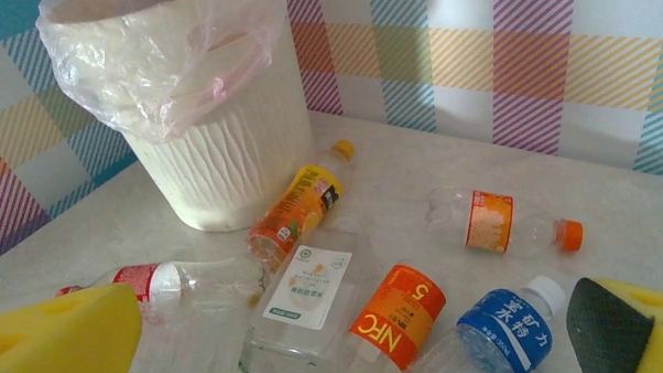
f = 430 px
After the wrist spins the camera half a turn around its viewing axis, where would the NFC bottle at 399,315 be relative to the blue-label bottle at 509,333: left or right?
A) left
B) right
B)

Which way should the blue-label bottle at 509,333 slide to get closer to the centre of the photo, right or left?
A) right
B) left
B)

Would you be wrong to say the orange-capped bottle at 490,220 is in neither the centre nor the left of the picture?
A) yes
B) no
B)

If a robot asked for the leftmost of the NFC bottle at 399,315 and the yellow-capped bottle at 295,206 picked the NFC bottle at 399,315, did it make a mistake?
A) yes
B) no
A)

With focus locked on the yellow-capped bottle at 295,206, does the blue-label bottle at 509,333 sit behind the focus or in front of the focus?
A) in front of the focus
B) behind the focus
A)

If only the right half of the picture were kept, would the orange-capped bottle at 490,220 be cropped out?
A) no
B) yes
A)

